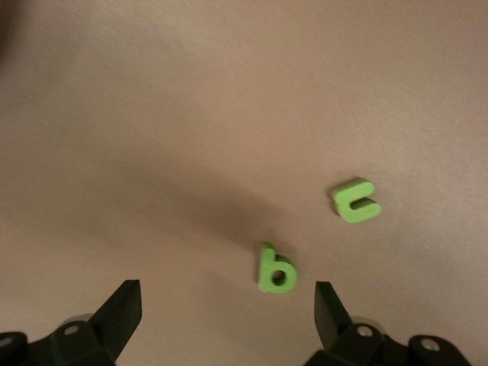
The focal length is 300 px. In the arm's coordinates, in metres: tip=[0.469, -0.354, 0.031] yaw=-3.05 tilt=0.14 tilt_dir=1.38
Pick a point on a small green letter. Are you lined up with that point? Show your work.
Small green letter: pixel (273, 263)
Spot straight below the gripper: (233, 265)
Error right in the image: about 0.027 m
Error up in the image: about 0.006 m
Image right, in the arm's axes = (cos(yaw), sin(yaw)) = (cos(-3.05), sin(-3.05)) = (-0.996, -0.091)
Image up, in the arm's axes = (-sin(yaw), cos(yaw)) = (0.091, -0.996)
Move = error right * image right + error up * image up = 0.027 * (-0.996, -0.091) + 0.006 * (0.091, -0.996) = (-0.026, -0.008) m
Goal = tip + move = (0.469, -0.354) + (-0.026, -0.008) = (0.443, -0.362) m
Length of the move = sqrt((-0.026)^2 + (-0.008)^2) = 0.027 m
Lined up (within 0.02 m)? 0.027 >= 0.02, so no
